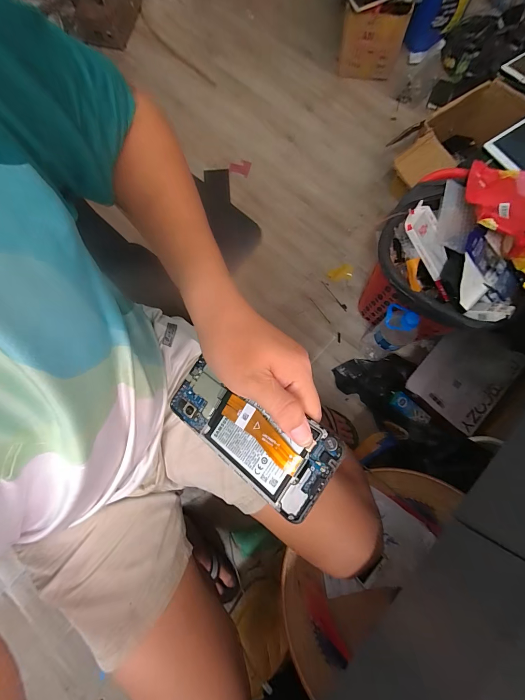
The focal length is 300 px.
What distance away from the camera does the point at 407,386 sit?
86.4 centimetres

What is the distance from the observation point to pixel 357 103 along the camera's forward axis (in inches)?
43.73

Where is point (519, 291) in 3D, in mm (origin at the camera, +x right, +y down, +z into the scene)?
(534, -121, 627)

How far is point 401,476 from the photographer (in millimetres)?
632

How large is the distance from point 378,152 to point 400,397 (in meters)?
0.851

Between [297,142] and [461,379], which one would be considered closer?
[461,379]

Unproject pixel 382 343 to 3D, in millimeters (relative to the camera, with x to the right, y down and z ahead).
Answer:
(306, -17, 772)

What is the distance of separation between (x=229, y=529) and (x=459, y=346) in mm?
844

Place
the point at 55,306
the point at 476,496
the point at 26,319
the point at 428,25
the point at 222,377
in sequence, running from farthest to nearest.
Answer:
the point at 428,25
the point at 476,496
the point at 222,377
the point at 55,306
the point at 26,319

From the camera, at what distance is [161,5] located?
124.6cm

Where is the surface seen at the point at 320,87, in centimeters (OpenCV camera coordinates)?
(22.0, -99.2, 114.3)

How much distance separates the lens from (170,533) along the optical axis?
0.450m

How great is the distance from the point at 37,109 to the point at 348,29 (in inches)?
52.52

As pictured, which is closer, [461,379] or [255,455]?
[255,455]

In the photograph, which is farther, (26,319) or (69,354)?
(69,354)

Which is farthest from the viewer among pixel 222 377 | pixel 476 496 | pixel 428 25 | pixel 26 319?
pixel 428 25

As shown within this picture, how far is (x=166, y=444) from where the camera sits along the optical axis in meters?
0.427

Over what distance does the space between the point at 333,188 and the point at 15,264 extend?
111.5 cm

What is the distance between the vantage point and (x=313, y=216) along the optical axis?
1.053 m

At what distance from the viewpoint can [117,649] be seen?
1.218 feet

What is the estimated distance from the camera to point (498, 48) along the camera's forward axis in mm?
974

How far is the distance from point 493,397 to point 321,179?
2.906ft

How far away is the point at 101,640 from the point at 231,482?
0.784 ft
